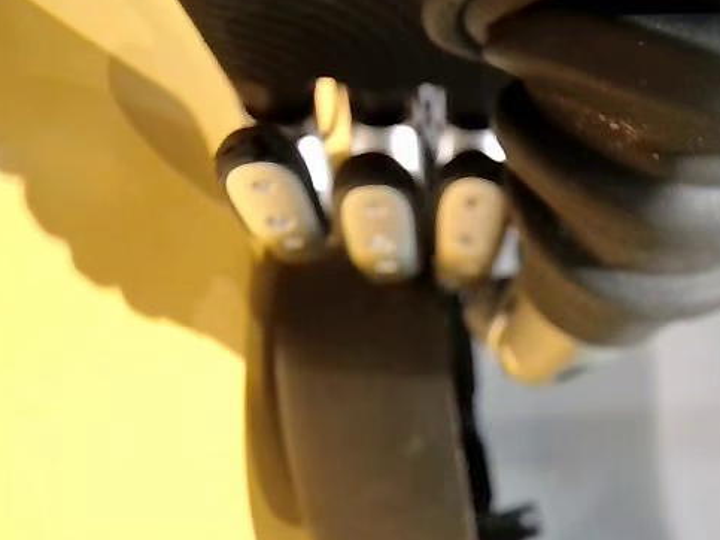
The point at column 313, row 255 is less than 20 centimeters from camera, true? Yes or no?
Yes.
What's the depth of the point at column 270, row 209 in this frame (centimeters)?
9.3 centimeters.
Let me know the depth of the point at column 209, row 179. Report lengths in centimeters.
13.3 centimeters.
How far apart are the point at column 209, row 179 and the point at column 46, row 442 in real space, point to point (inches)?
2.9 inches.
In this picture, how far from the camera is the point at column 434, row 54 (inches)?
2.8 inches.
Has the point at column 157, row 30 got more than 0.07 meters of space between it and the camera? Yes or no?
Yes.
